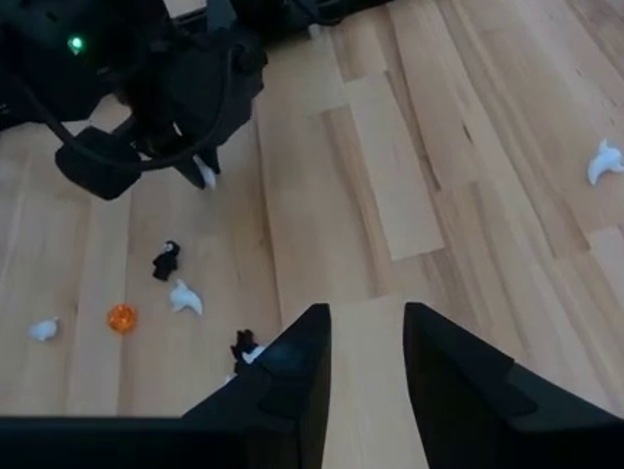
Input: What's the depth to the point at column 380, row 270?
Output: roughly 36.0 cm
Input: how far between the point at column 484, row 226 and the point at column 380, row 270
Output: roughly 8.7 cm
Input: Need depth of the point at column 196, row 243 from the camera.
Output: roughly 41.7 cm
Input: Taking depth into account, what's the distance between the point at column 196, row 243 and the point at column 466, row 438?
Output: roughly 37.0 cm
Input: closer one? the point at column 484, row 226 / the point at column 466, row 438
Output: the point at column 466, row 438
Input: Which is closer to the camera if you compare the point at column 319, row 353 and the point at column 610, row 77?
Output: the point at column 319, row 353
